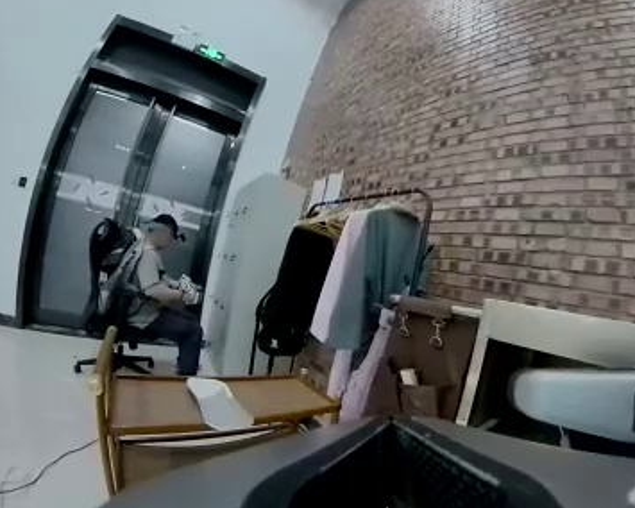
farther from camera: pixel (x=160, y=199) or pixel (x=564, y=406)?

pixel (x=160, y=199)

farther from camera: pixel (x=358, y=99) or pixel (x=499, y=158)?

pixel (x=358, y=99)

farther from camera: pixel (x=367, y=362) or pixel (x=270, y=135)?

pixel (x=270, y=135)

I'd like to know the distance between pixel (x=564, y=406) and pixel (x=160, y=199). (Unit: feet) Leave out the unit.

11.4

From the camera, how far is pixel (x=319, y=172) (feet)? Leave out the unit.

8.0

